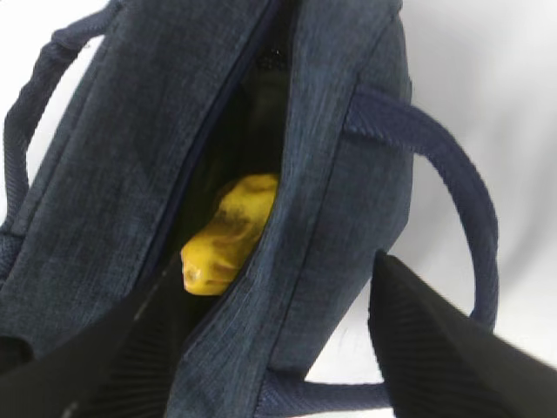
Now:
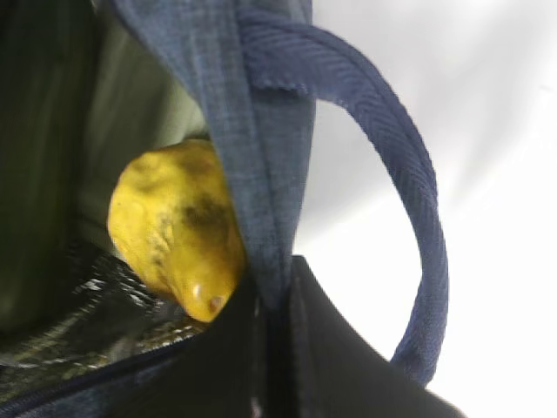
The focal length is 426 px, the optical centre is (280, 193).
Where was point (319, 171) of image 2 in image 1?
[455, 241]
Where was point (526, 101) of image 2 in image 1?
out of view
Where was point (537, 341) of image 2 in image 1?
out of view
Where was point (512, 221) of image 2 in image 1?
out of view
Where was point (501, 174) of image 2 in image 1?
out of view
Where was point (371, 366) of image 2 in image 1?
on the gripper
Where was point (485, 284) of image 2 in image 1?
out of view
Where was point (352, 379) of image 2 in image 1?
on the gripper
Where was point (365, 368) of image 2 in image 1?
on the gripper
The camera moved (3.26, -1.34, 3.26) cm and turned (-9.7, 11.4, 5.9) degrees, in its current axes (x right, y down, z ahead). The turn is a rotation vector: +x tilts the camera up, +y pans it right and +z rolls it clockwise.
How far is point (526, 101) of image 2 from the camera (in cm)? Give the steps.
Same point in image 1: out of view, so can't triangulate
Depth by eye ≈ 24.3 cm
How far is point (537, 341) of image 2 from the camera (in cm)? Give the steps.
Same point in image 1: out of view, so can't triangulate
Depth by eye ≈ 25.0 cm
